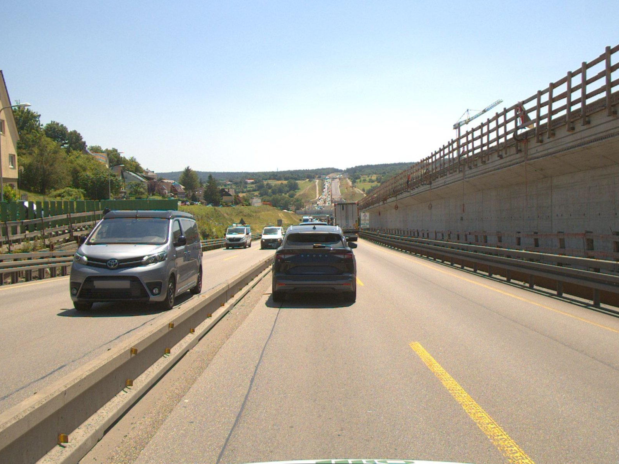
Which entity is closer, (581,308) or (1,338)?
(1,338)

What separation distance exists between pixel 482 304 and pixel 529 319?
2.10 meters

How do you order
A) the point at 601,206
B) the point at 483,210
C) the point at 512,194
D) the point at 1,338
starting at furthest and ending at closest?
1. the point at 483,210
2. the point at 512,194
3. the point at 601,206
4. the point at 1,338

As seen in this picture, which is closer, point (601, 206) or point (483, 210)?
point (601, 206)

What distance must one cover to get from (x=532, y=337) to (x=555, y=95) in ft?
46.3

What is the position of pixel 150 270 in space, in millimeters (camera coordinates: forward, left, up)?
(12783, 3212, -739)

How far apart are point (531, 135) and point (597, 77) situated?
5.49 meters

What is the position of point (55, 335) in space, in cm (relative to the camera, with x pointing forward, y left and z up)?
(958, 383, -149)

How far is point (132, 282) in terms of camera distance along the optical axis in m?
12.7

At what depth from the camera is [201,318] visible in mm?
9302

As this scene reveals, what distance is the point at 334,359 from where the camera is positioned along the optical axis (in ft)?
24.6

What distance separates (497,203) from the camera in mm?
31428

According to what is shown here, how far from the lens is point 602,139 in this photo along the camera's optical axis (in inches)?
695

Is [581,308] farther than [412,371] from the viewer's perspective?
Yes

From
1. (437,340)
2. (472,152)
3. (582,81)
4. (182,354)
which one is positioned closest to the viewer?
(182,354)

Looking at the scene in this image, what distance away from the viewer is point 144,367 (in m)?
6.06

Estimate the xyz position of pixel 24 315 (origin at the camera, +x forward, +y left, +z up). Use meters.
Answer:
(11.89, 5.33, -1.49)

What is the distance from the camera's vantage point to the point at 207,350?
806cm

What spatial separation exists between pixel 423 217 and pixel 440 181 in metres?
12.8

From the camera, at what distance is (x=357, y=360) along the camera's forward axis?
730cm

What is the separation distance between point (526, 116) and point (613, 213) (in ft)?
21.2

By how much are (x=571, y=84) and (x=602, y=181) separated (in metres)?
3.14

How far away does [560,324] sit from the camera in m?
10.1
